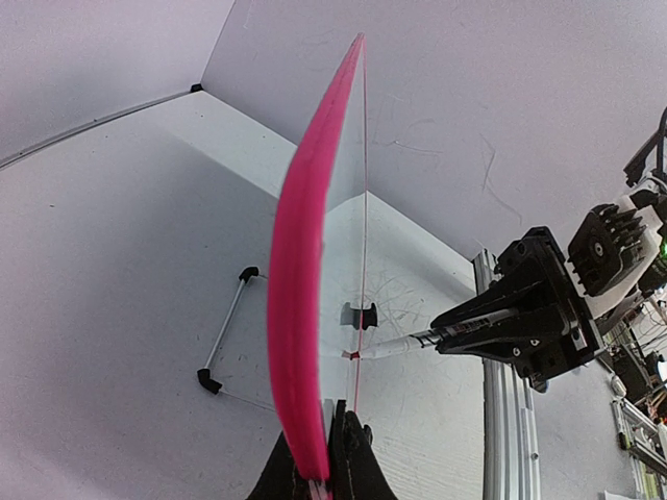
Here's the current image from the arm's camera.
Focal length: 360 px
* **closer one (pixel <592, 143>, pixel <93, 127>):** pixel <93, 127>
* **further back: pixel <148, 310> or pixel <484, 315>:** pixel <148, 310>
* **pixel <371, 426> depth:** 0.339 m
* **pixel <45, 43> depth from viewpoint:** 0.302 m
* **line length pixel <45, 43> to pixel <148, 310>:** 0.369 m
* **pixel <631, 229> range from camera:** 0.133 m
